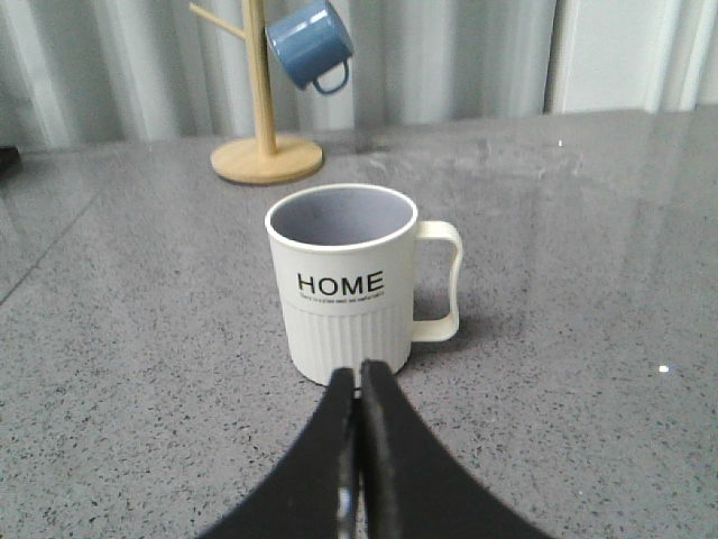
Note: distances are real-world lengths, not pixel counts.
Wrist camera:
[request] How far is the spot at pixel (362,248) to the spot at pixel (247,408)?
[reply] Looks like 4.6 inches.
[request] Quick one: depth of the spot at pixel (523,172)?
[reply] Its depth is about 23.3 inches.
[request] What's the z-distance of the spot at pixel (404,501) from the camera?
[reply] 2.7 inches from the camera.
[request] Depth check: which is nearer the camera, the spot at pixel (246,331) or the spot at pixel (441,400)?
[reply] The spot at pixel (441,400), I think.
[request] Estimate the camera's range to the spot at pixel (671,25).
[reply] 27.6 inches or so.
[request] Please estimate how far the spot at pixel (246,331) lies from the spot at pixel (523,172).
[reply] Around 14.3 inches, point to point.
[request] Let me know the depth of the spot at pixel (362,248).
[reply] The depth is 10.7 inches.
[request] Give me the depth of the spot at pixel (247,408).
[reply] I'd estimate 12.3 inches.
